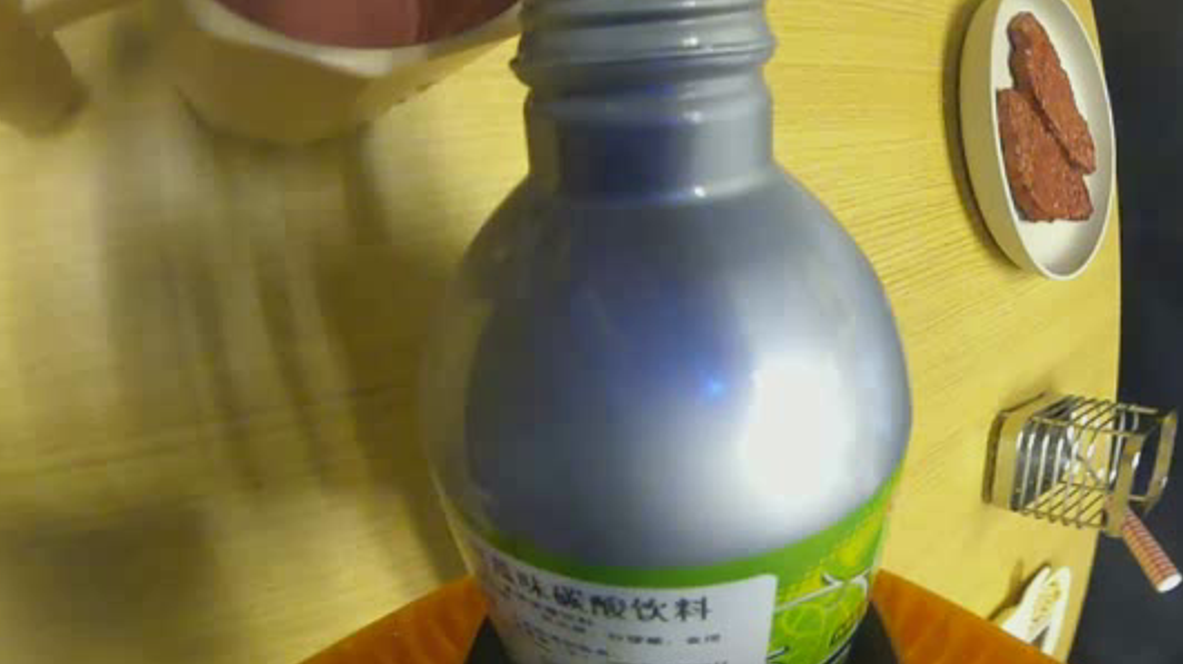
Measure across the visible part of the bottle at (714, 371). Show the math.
Physical size ≈ 5.8 cm
Opposite edges: (442, 306), (910, 418)
Size in the image = √((910 − 442)² + (418 − 306)²) = 481 px
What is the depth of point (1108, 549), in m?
0.701
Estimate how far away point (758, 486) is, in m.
0.074
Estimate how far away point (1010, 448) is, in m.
0.404
